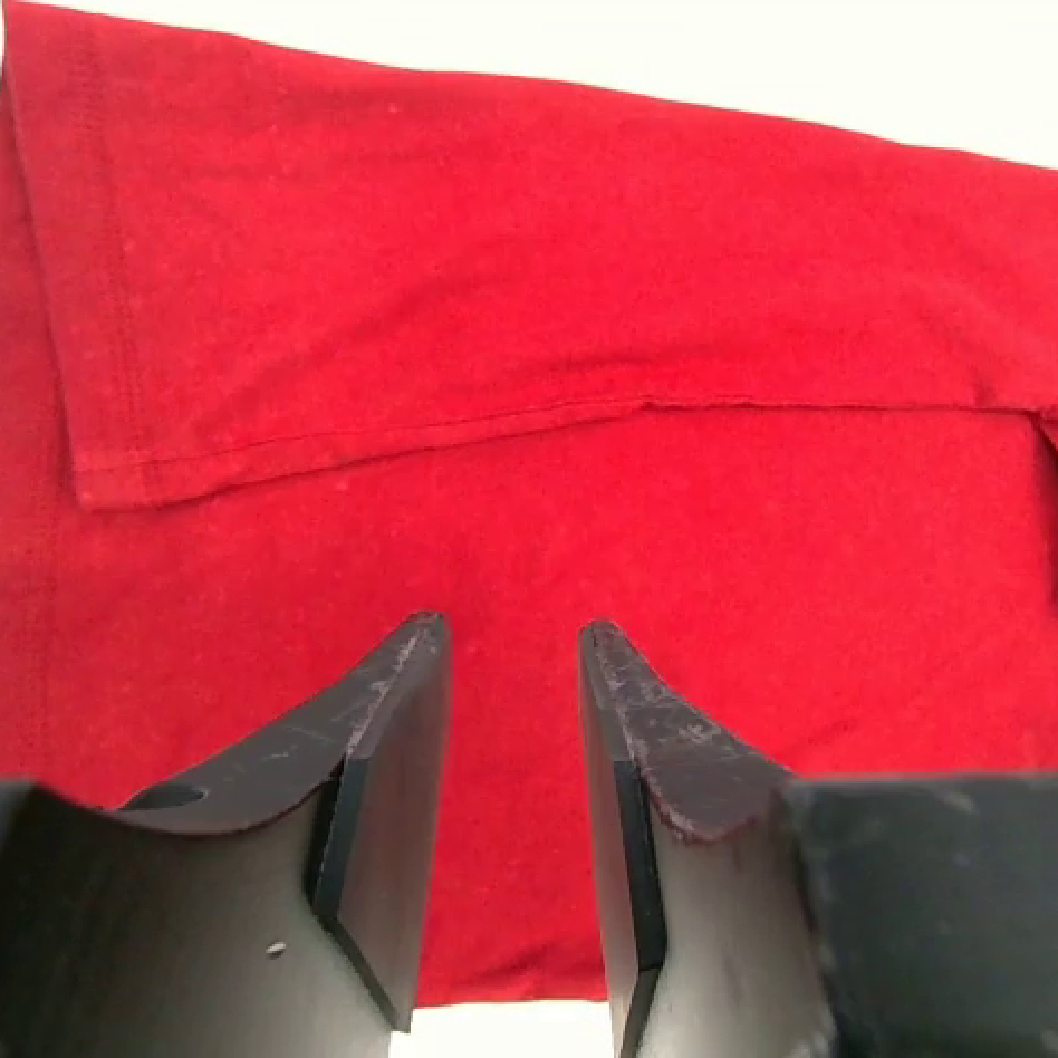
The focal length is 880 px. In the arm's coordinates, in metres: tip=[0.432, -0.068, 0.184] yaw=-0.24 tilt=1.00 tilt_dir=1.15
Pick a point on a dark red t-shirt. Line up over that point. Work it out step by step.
Dark red t-shirt: pixel (342, 344)
Going straight down, the gripper lands at: (405, 620)
Gap right in the picture ≈ -0.024 m
Gap up in the picture ≈ 0.095 m
Picture right, in the arm's axes = (cos(yaw), sin(yaw)) = (cos(-0.24), sin(-0.24)) = (0.971, -0.238)
Picture up, in the arm's axes = (-sin(yaw), cos(yaw)) = (0.238, 0.971)
Move = gap right × picture right + gap up × picture up = -0.024 × (0.971, -0.238) + 0.095 × (0.238, 0.971) = (-0.001, 0.098) m
New position = tip + move = (0.432, -0.068) + (-0.001, 0.098) = (0.431, 0.030) m
Distance to move = √((-0.001)² + 0.098²) = 0.098 m
Lined up before moving (within 0.02 m)? 0.098 ≥ 0.02, so no
